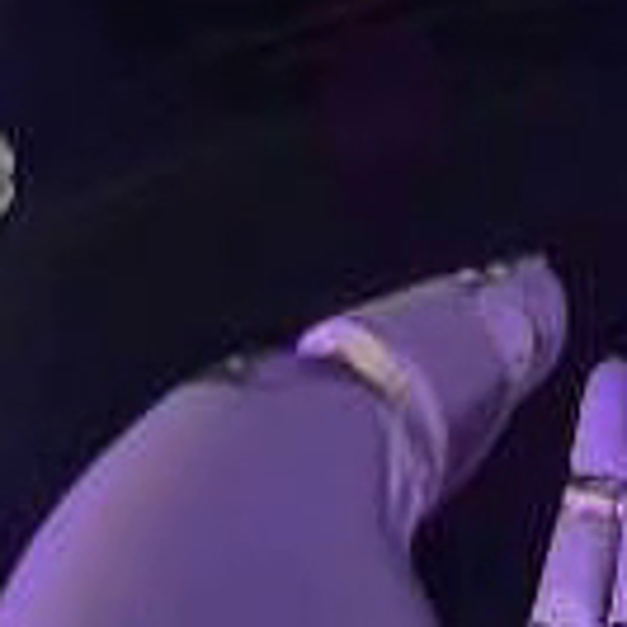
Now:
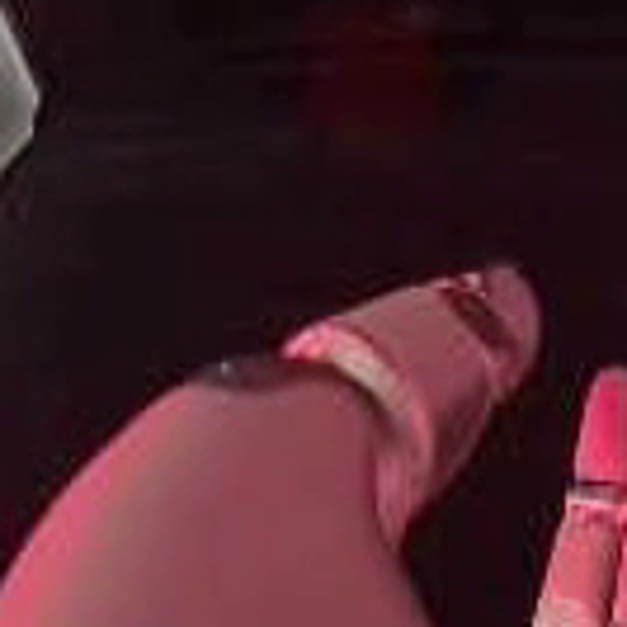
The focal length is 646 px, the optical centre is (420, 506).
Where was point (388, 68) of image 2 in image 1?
[350, 47]
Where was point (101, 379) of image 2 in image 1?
[112, 412]
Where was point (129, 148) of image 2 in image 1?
[109, 186]
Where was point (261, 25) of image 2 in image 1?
[220, 36]
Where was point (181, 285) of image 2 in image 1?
[178, 302]
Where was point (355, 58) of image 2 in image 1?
[317, 46]
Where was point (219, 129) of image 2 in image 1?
[193, 146]
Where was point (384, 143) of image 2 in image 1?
[356, 119]
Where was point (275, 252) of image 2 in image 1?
[265, 248]
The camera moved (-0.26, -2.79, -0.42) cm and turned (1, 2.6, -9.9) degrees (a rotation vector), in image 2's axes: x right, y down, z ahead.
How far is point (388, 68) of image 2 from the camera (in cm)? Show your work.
Same point in image 1: (350, 47)
Lens distortion: too large to triangulate
Depth: about 103.6 cm
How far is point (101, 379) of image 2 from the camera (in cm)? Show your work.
Same point in image 1: (112, 412)
Lens distortion: too large to triangulate
Depth: about 92.6 cm
